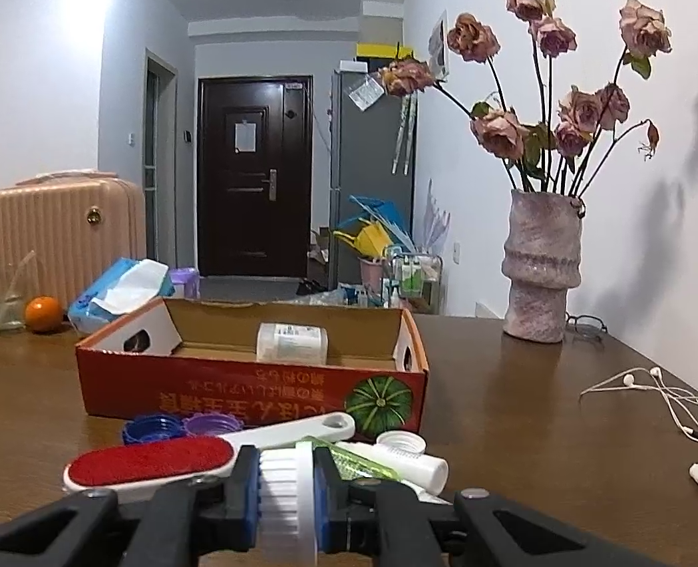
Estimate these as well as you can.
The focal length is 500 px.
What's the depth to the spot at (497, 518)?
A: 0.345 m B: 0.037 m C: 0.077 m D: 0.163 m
C
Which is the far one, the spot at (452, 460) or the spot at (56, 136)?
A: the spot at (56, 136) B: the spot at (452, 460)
A
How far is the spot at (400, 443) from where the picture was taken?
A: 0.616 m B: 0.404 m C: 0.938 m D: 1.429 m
B
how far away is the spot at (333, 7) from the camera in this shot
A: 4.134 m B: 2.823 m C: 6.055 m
A
